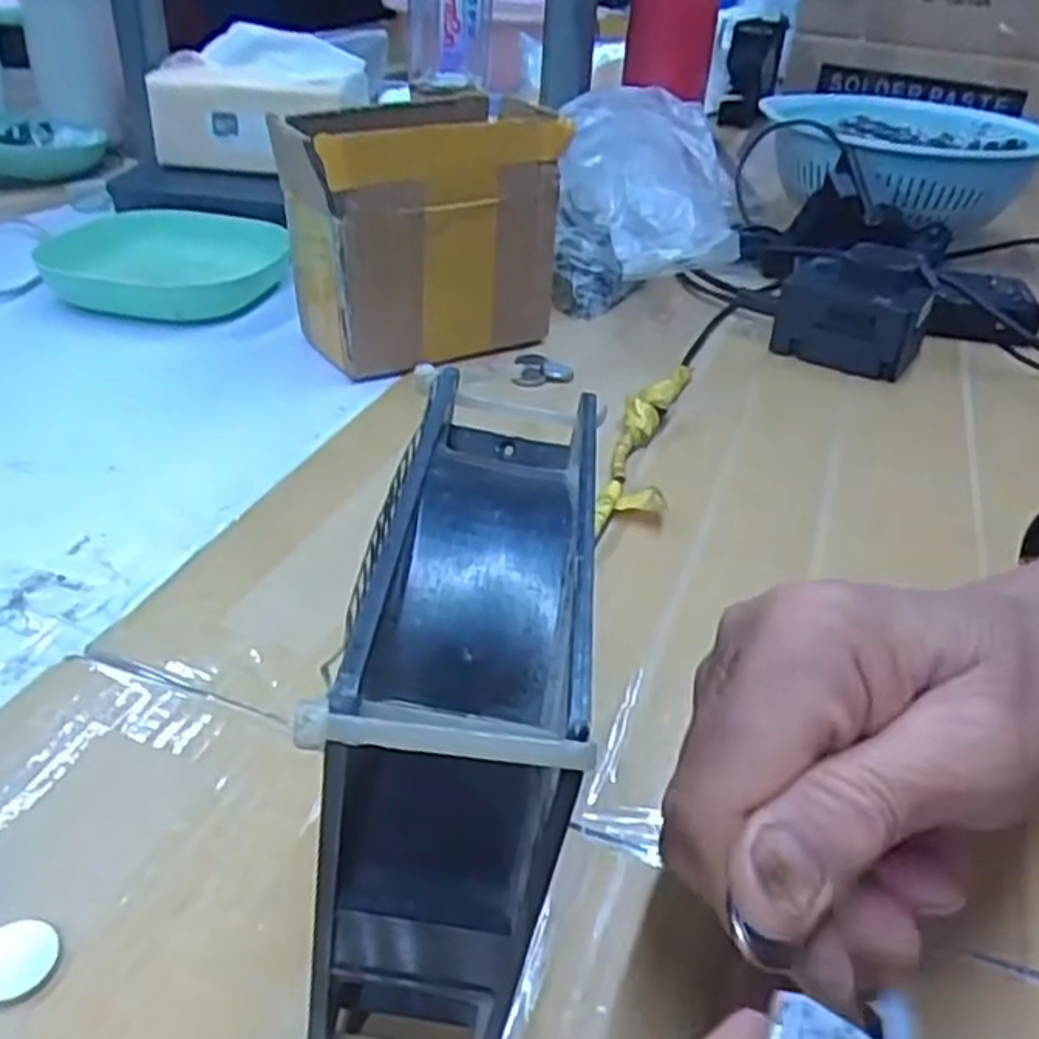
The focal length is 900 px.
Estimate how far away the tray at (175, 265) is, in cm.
57.0
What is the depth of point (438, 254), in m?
0.447
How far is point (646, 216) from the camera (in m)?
0.517
